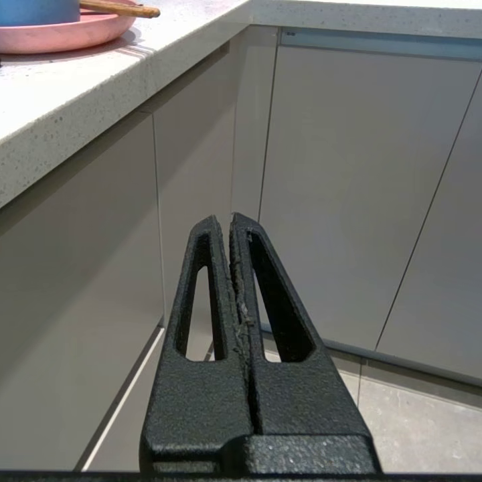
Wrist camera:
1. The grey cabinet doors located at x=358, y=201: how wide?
30.7 centimetres
